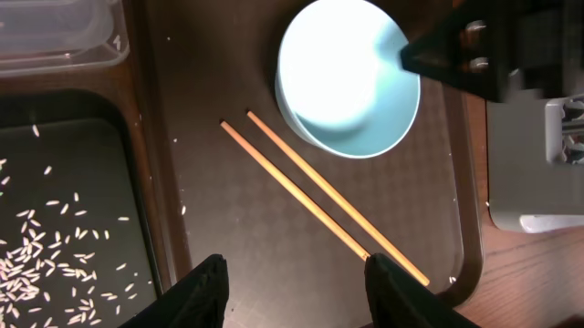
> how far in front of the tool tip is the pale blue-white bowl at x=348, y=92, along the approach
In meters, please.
0.187 meters
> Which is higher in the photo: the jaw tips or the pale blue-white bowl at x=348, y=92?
The pale blue-white bowl at x=348, y=92
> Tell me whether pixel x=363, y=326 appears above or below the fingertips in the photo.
Below
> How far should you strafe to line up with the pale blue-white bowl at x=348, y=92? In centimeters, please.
Right: 4.7 centimeters
